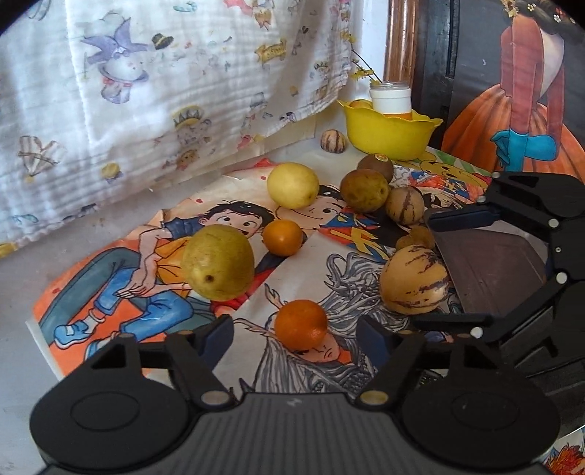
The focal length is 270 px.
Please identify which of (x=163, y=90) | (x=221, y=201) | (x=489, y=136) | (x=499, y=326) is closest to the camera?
(x=499, y=326)

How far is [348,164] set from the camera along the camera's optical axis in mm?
460

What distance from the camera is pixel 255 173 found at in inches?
14.01

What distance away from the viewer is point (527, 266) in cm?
24.3

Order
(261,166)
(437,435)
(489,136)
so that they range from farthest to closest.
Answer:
(489,136), (261,166), (437,435)

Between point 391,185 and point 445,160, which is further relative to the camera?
point 445,160

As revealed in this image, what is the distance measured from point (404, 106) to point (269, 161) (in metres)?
0.285

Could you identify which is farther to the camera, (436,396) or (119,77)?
(119,77)

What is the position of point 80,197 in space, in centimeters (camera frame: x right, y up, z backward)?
(-15.9, 4.2, -15.1)

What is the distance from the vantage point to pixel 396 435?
43mm

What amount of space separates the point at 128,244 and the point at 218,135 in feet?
0.465

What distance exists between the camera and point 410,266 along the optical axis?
17.6cm

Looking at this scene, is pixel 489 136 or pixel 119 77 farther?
pixel 489 136

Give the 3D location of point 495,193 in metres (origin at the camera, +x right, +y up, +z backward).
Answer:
(0.149, 0.044, -0.156)

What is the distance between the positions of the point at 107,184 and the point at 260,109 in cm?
19.3

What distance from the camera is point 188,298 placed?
0.640 feet

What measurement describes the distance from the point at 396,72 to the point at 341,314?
62.0cm

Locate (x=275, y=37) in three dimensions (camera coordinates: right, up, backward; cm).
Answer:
(-2.1, 24.1, -23.0)

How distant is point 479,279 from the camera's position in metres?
0.227

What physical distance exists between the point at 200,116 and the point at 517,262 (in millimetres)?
385

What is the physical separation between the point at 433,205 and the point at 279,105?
0.878 feet

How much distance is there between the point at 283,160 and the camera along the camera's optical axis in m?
0.439

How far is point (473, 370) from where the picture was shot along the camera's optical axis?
61 mm
